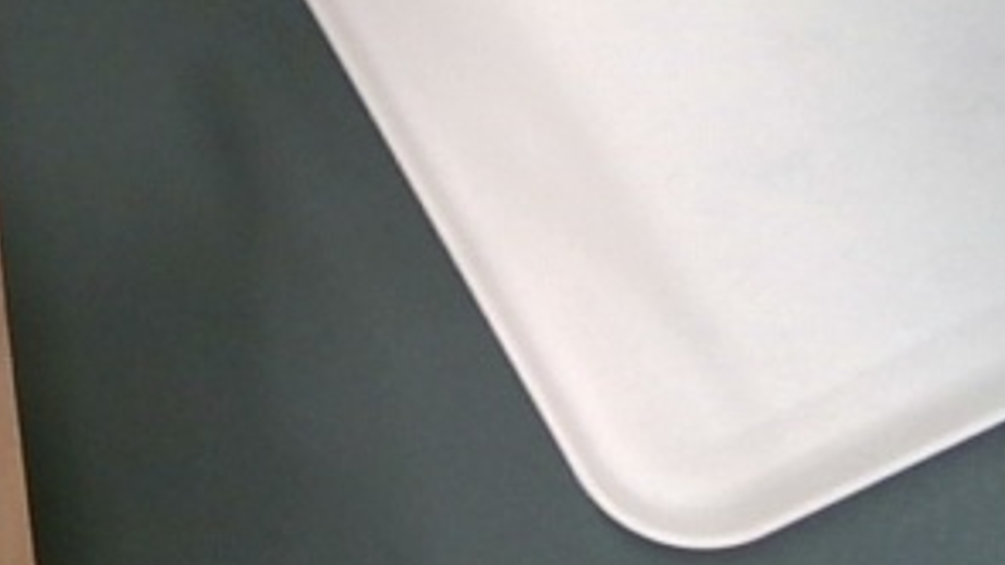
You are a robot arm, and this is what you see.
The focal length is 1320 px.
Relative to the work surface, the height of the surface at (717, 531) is zero inches.
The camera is fourteen inches above the work surface.
